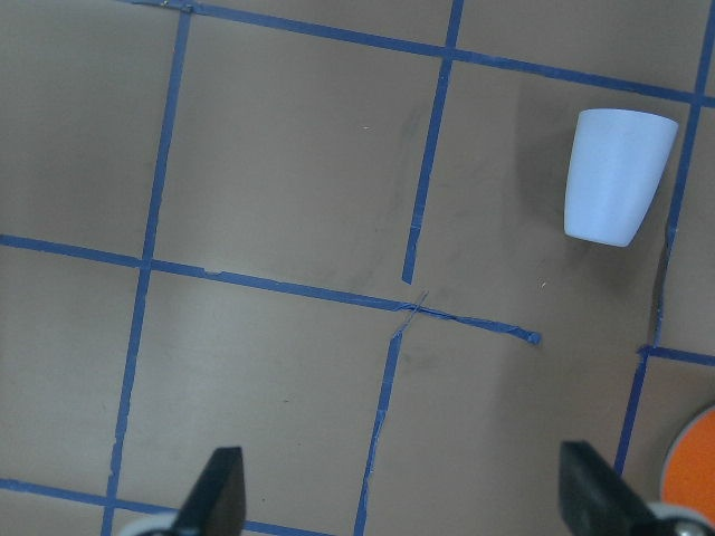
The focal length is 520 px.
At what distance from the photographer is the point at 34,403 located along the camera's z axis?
0.503 metres

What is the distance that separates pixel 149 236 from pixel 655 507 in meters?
0.553

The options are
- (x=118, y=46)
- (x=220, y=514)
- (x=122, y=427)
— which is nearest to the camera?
(x=220, y=514)

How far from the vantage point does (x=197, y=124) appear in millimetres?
478

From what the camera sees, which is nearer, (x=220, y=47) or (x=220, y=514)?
(x=220, y=514)

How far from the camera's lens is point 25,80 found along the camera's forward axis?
472mm

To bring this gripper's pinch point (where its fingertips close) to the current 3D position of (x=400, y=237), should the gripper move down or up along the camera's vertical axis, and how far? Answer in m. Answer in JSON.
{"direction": "up", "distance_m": 0.087}

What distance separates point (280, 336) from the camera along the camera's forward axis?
49.7 cm

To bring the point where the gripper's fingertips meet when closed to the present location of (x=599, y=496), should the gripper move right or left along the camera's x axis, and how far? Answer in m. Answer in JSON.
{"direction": "right", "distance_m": 0.044}

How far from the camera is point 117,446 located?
1.661 feet

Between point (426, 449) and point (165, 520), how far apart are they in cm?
26.5

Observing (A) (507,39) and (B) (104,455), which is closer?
(A) (507,39)

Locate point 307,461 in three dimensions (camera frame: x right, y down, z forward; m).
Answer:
(-0.051, 0.189, 0.507)

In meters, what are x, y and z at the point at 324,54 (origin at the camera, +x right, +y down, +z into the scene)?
(-0.032, -0.196, 0.475)

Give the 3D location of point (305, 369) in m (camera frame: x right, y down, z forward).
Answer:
(-0.052, 0.097, 0.499)

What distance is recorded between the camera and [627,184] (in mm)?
419

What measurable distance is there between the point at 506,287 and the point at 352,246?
0.152m

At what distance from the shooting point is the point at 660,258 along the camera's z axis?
0.492m

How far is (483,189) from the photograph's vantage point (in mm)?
486

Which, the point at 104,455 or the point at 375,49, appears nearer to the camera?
the point at 375,49

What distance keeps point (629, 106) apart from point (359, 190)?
263 mm

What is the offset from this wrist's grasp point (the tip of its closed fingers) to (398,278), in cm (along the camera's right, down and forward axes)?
(2.5, -4.8, 33.2)

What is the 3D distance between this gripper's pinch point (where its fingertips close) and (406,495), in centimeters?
38.8

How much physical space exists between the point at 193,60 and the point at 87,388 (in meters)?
0.326

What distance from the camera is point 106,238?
0.487 meters

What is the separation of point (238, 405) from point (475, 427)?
230mm

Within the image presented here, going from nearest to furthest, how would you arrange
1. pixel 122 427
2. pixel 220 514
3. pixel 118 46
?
pixel 220 514
pixel 118 46
pixel 122 427
